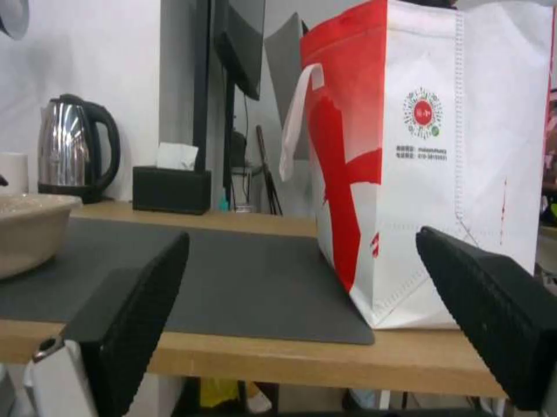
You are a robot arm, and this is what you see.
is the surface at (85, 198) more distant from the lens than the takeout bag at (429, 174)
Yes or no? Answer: Yes.
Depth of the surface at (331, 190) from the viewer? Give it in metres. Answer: Around 0.367 m.
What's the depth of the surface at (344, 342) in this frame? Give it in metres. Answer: Around 0.288 m.
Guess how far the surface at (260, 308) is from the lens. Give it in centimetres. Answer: Around 34.1 cm.
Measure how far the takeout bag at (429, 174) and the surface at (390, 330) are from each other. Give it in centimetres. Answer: Around 13.8 cm.
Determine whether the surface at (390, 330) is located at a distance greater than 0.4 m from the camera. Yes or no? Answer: No.
